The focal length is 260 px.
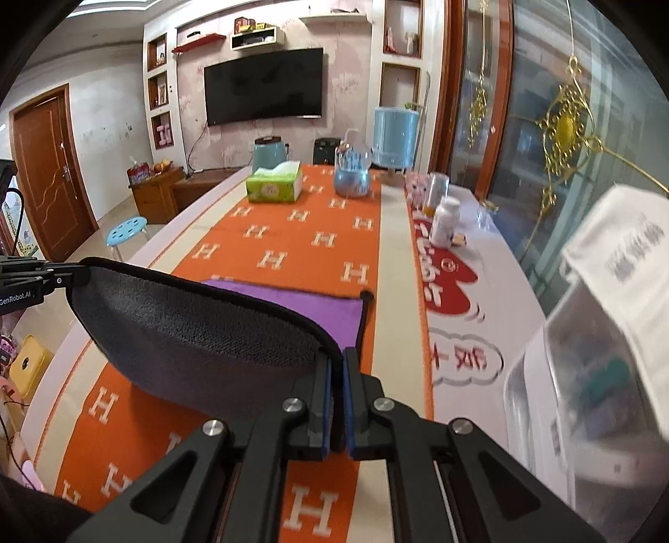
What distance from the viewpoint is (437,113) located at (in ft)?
3.899

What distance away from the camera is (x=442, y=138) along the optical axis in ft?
4.067

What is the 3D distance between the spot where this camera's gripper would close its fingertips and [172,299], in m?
0.105

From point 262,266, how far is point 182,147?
249.1 centimetres

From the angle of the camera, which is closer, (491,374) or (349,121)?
(491,374)

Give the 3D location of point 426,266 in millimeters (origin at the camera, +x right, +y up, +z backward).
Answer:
(165, 38, -447)

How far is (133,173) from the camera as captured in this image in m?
1.684

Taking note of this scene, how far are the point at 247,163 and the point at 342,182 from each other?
6.331 ft

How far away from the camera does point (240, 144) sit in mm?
1989

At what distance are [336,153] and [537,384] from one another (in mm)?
650

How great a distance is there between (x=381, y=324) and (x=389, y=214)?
343 mm

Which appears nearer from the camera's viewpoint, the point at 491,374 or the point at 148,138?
the point at 491,374

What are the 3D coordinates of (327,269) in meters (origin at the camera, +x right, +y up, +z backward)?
(-0.014, 0.030, -0.429)

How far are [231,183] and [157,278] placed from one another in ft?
2.431

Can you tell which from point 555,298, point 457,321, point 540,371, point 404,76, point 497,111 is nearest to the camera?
point 540,371

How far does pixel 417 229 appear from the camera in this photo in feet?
1.793

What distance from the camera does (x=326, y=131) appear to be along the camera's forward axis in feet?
6.103

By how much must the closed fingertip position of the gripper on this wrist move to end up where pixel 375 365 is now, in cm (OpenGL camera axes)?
(4.6, -5.8, -16.6)

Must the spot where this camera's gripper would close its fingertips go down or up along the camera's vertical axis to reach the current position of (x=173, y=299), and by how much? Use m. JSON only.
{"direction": "up", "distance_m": 0.029}

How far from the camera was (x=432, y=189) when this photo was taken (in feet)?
1.813

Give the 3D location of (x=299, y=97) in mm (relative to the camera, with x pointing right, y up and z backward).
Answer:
(-292, 1526, -1630)

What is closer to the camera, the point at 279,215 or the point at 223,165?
the point at 279,215

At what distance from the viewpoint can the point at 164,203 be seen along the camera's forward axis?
75.98 inches

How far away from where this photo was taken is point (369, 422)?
7.0 cm

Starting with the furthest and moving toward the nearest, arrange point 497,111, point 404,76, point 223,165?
point 223,165, point 404,76, point 497,111

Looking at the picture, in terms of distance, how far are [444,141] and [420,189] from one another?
3.190 ft

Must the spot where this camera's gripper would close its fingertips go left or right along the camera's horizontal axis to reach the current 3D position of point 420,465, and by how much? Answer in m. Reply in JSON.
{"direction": "right", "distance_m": 0.019}
